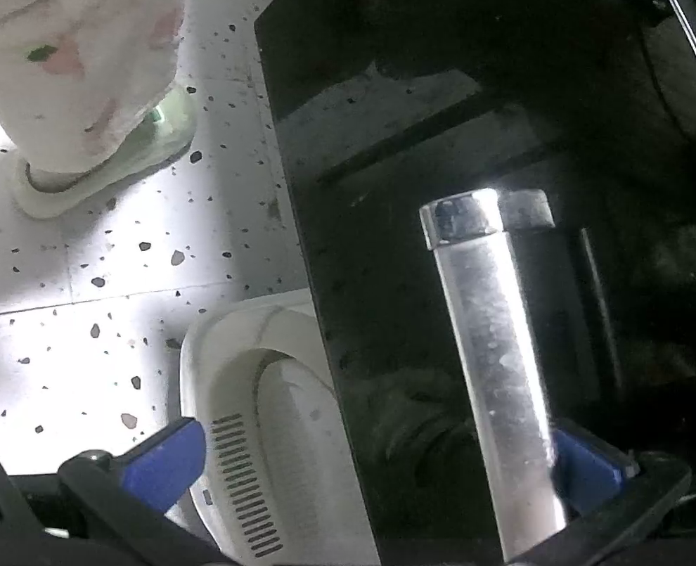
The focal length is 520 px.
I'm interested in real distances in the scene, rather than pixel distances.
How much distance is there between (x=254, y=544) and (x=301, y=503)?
7.5 cm

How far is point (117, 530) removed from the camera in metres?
0.064

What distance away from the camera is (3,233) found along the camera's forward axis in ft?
1.651

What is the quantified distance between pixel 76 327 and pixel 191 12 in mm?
531

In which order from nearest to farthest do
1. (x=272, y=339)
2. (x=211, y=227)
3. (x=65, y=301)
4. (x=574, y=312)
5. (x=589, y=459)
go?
(x=589, y=459), (x=574, y=312), (x=272, y=339), (x=65, y=301), (x=211, y=227)

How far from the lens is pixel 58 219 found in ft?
1.810

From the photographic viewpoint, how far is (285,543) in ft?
1.559

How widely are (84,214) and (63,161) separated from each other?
0.663 ft

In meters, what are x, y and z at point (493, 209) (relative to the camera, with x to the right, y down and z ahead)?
(0.031, -0.016, 0.107)

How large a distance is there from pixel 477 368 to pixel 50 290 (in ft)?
1.830

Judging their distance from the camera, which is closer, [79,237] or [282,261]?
[79,237]

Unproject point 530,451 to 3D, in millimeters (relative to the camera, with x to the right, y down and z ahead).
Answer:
(39, 37, 105)

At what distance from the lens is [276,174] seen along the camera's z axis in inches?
30.23

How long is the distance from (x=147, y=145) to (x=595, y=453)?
1.935ft

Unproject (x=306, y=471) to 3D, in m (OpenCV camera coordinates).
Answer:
(-0.038, 0.168, 0.444)

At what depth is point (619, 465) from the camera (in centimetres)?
8.4

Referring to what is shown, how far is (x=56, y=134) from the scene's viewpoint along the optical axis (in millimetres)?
339

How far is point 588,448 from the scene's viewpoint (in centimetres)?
9.7

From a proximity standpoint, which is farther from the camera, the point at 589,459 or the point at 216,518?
the point at 216,518

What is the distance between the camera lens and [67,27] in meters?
0.223

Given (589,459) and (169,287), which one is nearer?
(589,459)

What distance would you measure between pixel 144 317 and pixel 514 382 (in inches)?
22.26

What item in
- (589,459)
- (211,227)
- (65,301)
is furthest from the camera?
(211,227)
